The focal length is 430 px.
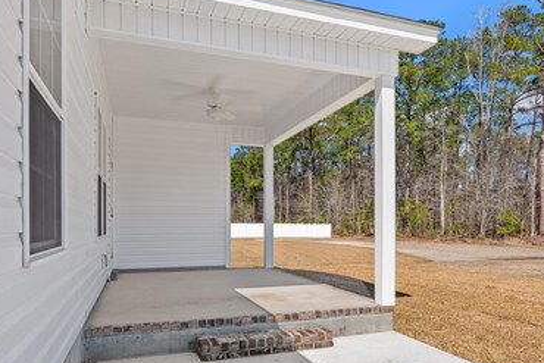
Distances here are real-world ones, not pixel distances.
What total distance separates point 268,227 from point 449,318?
439 centimetres

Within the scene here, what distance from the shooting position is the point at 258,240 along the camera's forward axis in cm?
2320

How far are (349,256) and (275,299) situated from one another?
9.10 metres

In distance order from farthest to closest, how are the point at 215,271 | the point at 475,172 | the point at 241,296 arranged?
the point at 475,172 → the point at 215,271 → the point at 241,296

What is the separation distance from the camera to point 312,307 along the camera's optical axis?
4223mm

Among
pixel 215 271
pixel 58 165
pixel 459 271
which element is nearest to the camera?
pixel 58 165

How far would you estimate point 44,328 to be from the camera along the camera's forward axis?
2106 mm

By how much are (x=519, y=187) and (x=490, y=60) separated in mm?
7358

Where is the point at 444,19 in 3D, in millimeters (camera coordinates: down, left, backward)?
(-10501, -11349, -28701)

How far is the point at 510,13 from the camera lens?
22600mm

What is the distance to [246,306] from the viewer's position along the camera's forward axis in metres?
4.34

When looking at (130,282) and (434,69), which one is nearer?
(130,282)

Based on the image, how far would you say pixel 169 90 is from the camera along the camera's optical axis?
6548 mm

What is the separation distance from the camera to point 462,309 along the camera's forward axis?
536cm

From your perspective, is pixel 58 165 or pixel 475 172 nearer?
pixel 58 165

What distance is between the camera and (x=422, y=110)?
27.9m

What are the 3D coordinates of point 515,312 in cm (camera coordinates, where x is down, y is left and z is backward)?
(166, -308, -514)

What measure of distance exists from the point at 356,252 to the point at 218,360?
1236cm

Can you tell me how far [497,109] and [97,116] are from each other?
24.9 m

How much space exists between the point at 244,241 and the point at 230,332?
721 inches

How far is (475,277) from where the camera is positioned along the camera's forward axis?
28.2 ft

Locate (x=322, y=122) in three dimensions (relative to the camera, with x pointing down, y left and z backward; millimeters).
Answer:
(-4043, -3591, -30475)

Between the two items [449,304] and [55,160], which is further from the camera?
[449,304]
